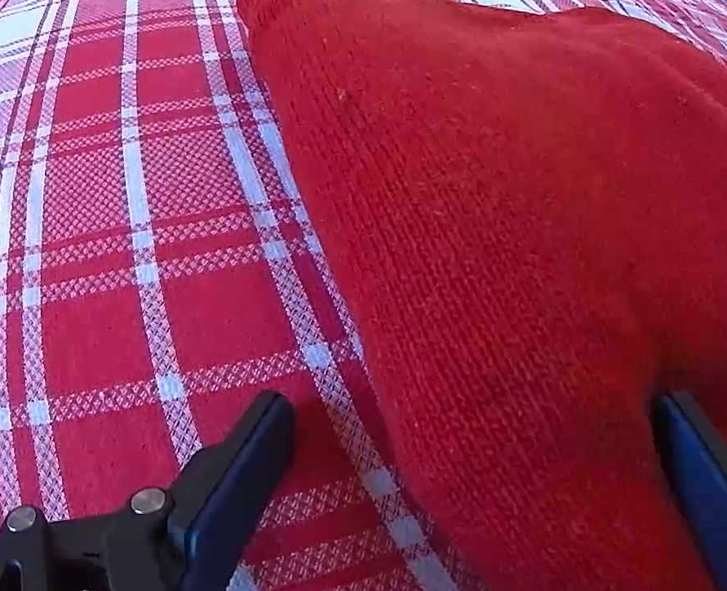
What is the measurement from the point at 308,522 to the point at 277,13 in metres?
0.17

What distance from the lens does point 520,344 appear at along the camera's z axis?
91 mm

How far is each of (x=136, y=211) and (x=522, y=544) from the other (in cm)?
14.9

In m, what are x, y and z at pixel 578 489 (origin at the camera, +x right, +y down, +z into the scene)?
(0.037, 0.036, 0.080)

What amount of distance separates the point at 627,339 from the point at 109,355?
13.1 centimetres

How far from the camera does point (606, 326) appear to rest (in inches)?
3.72

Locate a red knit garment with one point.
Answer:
(547, 228)

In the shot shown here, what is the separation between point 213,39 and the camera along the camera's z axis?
22.8 centimetres

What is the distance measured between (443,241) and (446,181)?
1.5 centimetres

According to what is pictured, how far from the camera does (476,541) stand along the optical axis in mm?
85

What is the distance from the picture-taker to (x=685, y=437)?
0.08m

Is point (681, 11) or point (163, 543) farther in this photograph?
point (681, 11)

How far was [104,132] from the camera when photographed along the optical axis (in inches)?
7.00

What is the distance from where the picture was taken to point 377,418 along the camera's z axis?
0.418ft

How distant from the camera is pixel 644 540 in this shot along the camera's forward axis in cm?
7.3

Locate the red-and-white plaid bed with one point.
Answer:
[16, 228]

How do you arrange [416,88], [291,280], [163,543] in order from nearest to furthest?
[163,543] < [416,88] < [291,280]

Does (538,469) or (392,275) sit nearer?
(538,469)

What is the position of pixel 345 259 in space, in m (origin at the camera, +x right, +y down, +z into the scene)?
(-0.004, -0.008, 0.115)
